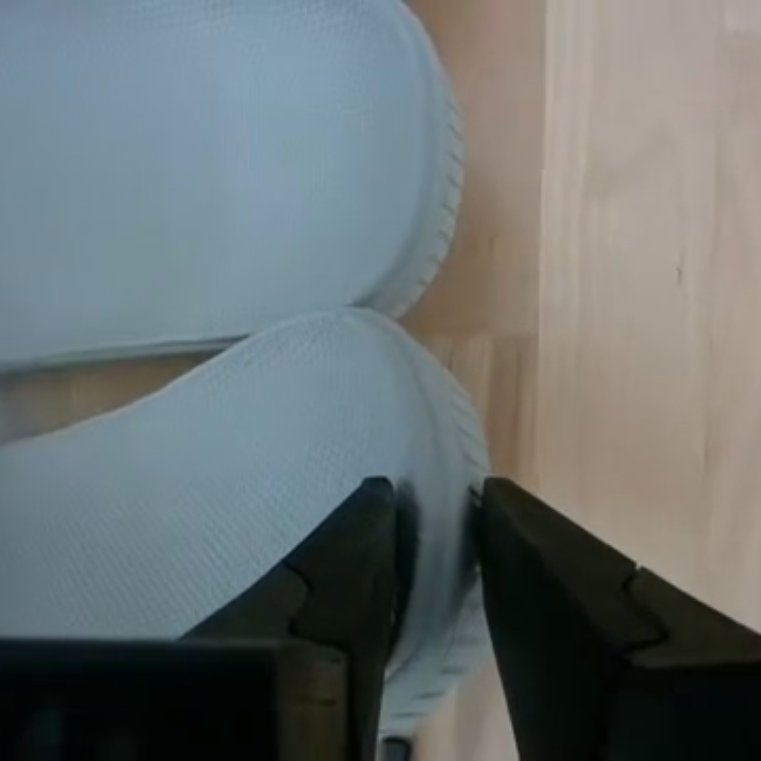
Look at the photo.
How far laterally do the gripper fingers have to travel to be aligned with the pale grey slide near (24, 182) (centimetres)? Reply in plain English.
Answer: Measured sideways from the fingers, the position of the pale grey slide near (24, 182) is 9.7 centimetres to the left.
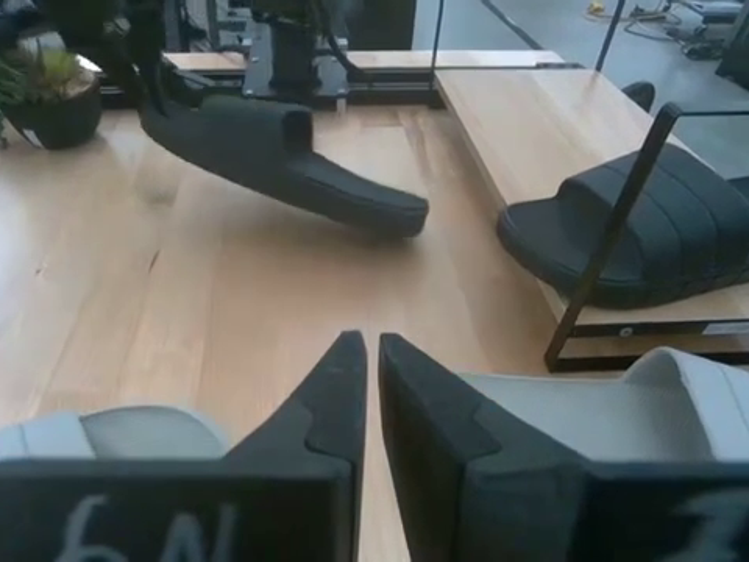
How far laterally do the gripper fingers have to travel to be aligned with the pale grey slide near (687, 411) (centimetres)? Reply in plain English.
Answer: Measured sideways from the fingers, the position of the pale grey slide near (687, 411) is 16.8 centimetres to the right.
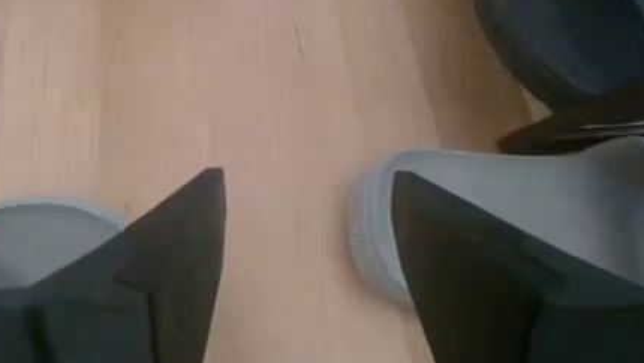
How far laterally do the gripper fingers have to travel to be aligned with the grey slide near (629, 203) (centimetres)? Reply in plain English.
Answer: Measured sideways from the fingers, the position of the grey slide near (629, 203) is 17.3 centimetres to the right.
